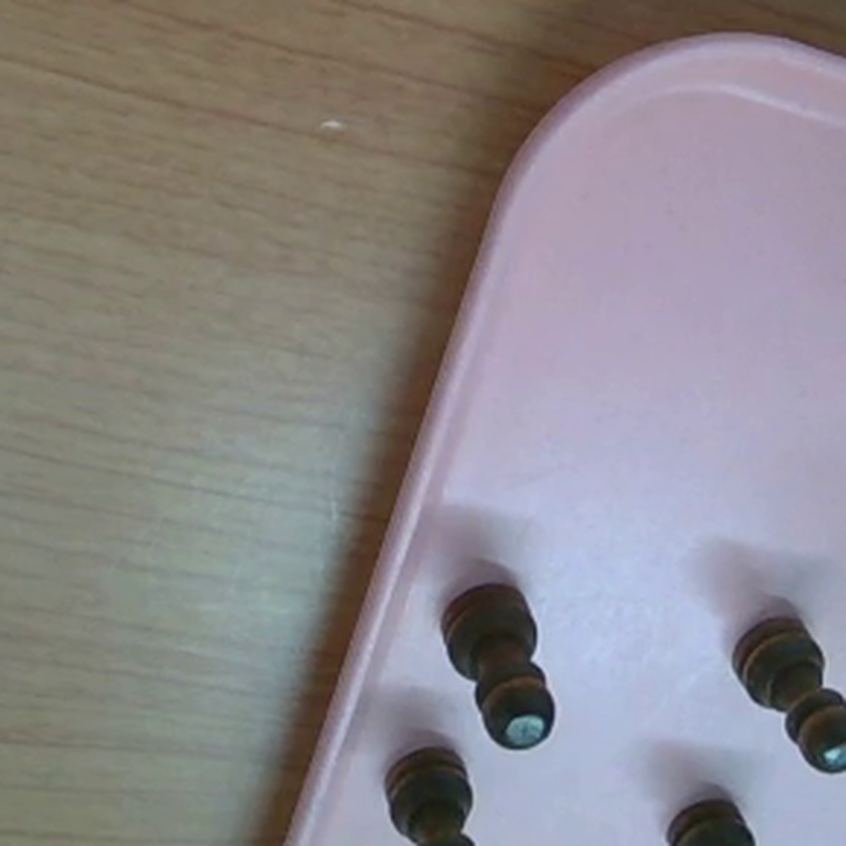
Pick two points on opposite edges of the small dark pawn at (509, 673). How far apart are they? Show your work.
Physical size ~ 2.7 cm
Edges: (470, 594), (543, 740)
Size in pixels = sqrt((543 - 470)**2 + (740 - 594)**2) = 163 px
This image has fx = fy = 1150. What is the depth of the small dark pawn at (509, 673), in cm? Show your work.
Distance = focal length * physical size / size in pixels = 1150 * 2.7 / 163 = 19.0 cm
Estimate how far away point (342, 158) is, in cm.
17.0
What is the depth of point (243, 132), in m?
0.166
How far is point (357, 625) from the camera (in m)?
0.188
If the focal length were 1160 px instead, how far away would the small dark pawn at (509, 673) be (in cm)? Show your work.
Distance = focal length * physical size / size in pixels = 1160 * 2.7 / 163 = 19.2 cm
